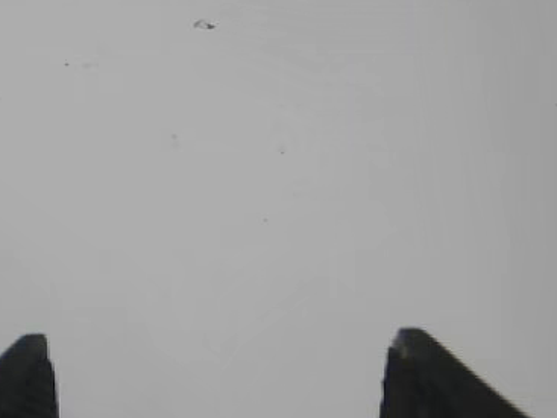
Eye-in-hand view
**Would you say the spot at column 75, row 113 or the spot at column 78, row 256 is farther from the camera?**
spot at column 75, row 113

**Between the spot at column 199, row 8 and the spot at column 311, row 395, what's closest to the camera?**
spot at column 311, row 395

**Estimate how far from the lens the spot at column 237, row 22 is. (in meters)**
0.503

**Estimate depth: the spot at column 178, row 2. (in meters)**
0.510

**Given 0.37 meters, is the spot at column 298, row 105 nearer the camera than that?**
no

